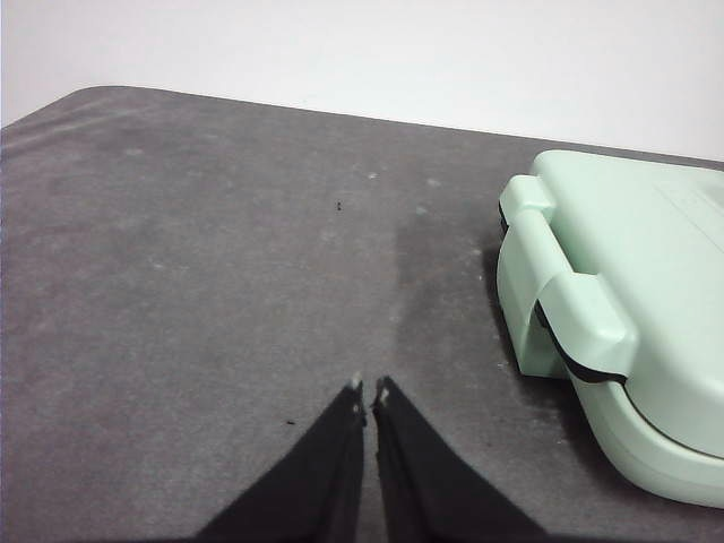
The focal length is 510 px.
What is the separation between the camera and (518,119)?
2.275 ft

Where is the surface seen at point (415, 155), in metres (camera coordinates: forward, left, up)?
(0.590, -0.052, 0.134)

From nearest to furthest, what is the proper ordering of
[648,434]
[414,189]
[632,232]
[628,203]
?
[648,434]
[632,232]
[628,203]
[414,189]

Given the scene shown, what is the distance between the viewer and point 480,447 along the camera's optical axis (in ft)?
0.84

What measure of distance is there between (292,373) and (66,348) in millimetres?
122

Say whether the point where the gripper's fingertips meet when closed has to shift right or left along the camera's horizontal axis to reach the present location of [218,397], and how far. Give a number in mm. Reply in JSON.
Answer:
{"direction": "left", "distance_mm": 79}

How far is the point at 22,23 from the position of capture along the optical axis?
63.1 centimetres

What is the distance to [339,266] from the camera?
37.8 cm

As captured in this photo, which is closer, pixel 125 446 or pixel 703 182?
pixel 125 446

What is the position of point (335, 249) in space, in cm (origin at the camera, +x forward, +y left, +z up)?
(39.8, 2.7, 1.8)

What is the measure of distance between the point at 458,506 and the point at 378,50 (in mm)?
653

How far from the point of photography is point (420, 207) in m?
0.48

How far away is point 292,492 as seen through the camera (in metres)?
0.07

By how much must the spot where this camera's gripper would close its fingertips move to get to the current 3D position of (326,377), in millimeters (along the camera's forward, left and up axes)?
(161, 25, -29)

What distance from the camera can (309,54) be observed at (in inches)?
25.58

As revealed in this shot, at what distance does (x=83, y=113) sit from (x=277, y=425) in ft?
1.62

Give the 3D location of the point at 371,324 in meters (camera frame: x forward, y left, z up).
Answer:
(0.327, -0.001, -0.033)

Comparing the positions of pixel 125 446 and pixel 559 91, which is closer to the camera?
pixel 125 446

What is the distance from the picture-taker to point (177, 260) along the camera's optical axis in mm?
359

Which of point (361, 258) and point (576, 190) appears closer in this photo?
point (576, 190)

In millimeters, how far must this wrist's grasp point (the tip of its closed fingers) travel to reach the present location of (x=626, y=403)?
145

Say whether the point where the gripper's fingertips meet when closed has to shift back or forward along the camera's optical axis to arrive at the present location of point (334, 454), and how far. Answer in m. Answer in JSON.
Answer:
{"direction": "back", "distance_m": 0.038}

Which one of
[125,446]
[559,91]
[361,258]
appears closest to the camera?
[125,446]

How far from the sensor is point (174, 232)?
0.39 m

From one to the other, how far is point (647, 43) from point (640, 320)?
563mm

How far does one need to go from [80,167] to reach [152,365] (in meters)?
0.27

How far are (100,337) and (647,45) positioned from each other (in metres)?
0.68
